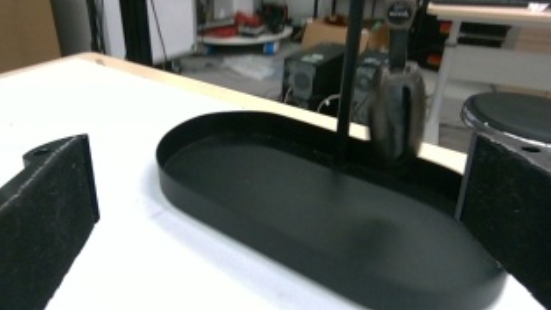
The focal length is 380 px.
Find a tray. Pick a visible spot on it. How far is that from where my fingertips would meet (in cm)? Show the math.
Where the fingertips would meet: pixel (264, 155), depth ≈ 11.2 cm
Tray: pixel (232, 186), depth ≈ 35.0 cm
Ahead = object depth − fingertip depth = 35.0 − 11.2 = 23.8 cm
Right of the fingertips ≈ -1.1 cm
Down from the fingertips ≈ 4.3 cm
Total distance = √(ahead² + right² + down²) = √(23.8² + (-1.1)² + 4.3²) = 24.2 cm
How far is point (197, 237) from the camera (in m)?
0.29
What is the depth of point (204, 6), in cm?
317.3
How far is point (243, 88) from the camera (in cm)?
236.8
